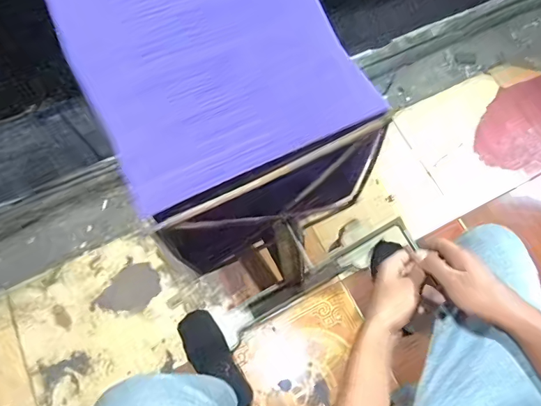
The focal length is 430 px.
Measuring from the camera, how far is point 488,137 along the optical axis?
4.203 feet

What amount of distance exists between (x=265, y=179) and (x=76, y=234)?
872mm

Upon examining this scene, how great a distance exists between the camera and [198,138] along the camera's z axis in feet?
1.99

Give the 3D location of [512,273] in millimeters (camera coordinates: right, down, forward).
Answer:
(377, 109, 619)

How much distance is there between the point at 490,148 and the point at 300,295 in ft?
2.46

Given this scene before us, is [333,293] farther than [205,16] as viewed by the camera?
Yes

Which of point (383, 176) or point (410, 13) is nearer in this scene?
point (383, 176)

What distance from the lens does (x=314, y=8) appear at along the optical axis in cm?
59.0

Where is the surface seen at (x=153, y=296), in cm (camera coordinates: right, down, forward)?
(-30.7, 25.1, 120.5)

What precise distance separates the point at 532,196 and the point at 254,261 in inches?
32.68

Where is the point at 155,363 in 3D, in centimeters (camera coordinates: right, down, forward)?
(-27.8, 39.9, 111.9)

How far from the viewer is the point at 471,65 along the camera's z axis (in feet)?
4.57

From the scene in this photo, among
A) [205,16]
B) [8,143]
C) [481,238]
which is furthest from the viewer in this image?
[8,143]

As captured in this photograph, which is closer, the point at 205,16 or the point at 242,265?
the point at 205,16

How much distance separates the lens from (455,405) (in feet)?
1.73

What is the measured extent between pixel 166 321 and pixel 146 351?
0.09m

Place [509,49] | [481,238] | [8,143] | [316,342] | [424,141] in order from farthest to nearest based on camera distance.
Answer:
[8,143], [509,49], [424,141], [316,342], [481,238]

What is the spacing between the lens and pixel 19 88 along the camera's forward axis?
1610 mm

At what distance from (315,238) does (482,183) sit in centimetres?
53.3

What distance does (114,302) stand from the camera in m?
1.21

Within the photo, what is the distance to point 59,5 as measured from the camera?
1.853 feet

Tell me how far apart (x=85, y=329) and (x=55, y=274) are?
0.18 metres

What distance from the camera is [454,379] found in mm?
553
